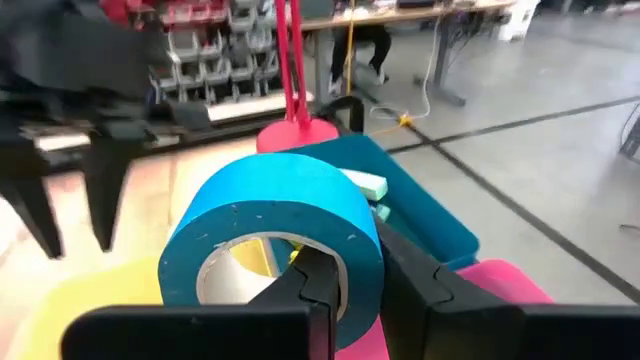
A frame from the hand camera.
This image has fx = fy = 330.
(1) From the camera's point of view, how much farther is the spot at [146, 246] than the blue tape roll at [275, 230]? (Unit: inches) Answer in JSON.
Solution: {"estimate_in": 12.7}
(2) Any idea how far the blue tape roll at [275, 230] is from the spot at [146, 246]? (Unit: inches) Answer in JSON.
Solution: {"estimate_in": 15.4}
(3) How far from the camera would you say the spot at [340, 33] is? (Unit: inches) Answer in JSON.
Solution: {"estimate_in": 95.8}
